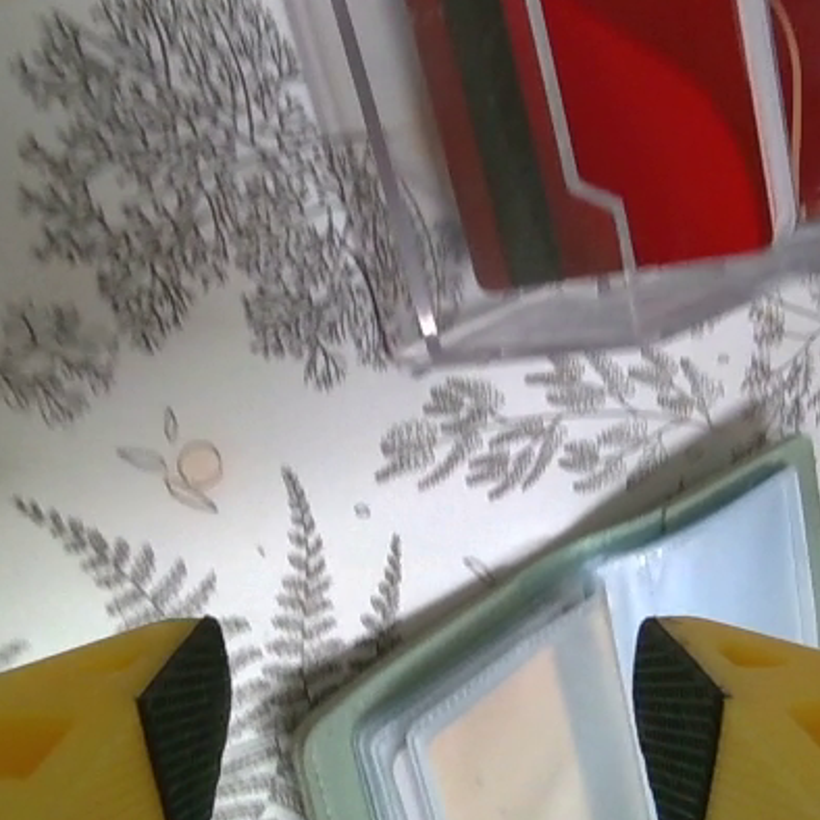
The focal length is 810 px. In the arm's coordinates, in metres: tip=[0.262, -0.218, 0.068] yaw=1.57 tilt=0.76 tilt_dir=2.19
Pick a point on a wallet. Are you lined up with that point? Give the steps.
Wallet: at (488, 739)
Where the gripper would land if lowered straight down: (234, 551)
Gap right in the picture ~ 0.047 m
Gap up in the picture ~ -0.043 m
Picture right, in the arm's axes = (cos(yaw), sin(yaw)) = (cos(1.57), sin(1.57)) = (0.001, 1.000)
Picture up, in the arm's axes = (-sin(yaw), cos(yaw)) = (-1.000, 0.001)
Move = gap right * picture right + gap up * picture up = 0.047 * (0.001, 1.000) + (-0.043) * (-1.000, 0.001) = (0.043, 0.047) m
New position = tip + move = (0.262, -0.218) + (0.043, 0.047) = (0.305, -0.171) m
Length of the move = sqrt(0.043**2 + 0.047**2) = 0.064 m
Lined up (within 0.02 m)? 0.064 >= 0.02, so no
